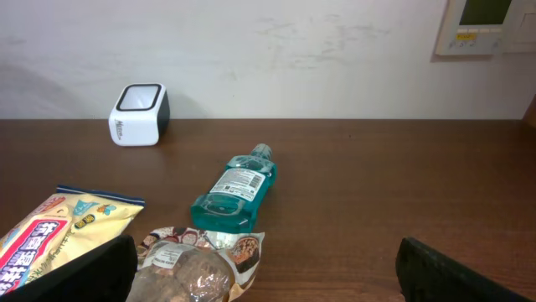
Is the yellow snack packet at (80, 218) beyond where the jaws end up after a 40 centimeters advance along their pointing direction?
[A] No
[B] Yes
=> A
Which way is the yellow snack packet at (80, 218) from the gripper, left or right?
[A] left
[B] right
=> A
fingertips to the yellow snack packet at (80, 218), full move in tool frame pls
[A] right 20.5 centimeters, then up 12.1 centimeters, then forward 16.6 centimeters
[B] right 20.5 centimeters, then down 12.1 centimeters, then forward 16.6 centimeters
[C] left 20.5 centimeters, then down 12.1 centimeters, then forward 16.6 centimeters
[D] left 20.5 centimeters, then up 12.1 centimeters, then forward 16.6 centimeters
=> C
